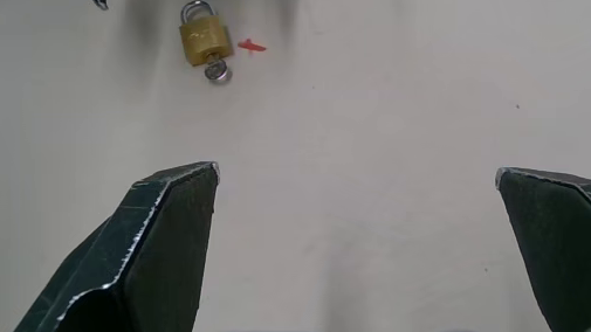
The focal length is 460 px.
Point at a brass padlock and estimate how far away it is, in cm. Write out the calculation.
Position in the image: (207, 45)
Opposite edges: (183, 50), (226, 35)
Size in the image = sqrt((226 - 183)**2 + (50 - 35)**2) = 46 px
Real size ~ 2.4 cm
Distance = focal length * real size / size in the image = 460 * 2.4 / 46 = 24.0 cm
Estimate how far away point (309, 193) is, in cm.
20.7
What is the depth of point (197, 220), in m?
0.088
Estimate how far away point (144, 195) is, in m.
0.072
